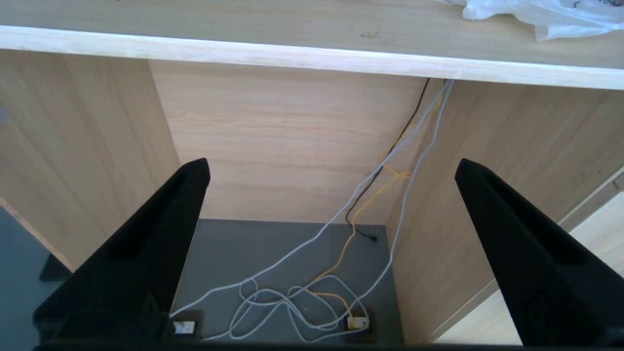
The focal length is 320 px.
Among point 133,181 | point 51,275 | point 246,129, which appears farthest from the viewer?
point 51,275

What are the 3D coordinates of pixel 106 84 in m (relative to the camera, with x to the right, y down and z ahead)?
(-0.399, -0.194, 0.637)

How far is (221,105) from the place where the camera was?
2.895 feet

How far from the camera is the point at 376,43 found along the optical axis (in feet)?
0.844

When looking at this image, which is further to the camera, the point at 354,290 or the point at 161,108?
the point at 354,290

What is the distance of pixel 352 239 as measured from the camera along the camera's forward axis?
1247 mm

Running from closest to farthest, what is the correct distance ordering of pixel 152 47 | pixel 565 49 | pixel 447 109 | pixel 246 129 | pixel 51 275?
pixel 152 47 → pixel 565 49 → pixel 447 109 → pixel 246 129 → pixel 51 275

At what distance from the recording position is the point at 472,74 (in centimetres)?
25.5

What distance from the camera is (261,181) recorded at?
1103mm

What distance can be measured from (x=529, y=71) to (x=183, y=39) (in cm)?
25.9

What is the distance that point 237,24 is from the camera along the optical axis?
268mm

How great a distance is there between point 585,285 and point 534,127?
56.9 cm

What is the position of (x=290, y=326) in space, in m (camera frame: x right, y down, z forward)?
(-0.075, 0.444, 1.047)

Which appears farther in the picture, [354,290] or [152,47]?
[354,290]

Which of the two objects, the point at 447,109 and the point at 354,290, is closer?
the point at 447,109

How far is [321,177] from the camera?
42.94 inches

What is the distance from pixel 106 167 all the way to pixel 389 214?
0.914 metres

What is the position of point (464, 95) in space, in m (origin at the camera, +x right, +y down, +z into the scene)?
(0.340, -0.202, 0.749)

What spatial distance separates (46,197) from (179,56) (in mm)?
420

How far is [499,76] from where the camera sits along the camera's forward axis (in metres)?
0.255

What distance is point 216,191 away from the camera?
1143 mm

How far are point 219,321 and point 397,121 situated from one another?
811 mm

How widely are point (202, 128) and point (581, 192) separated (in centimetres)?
84.9
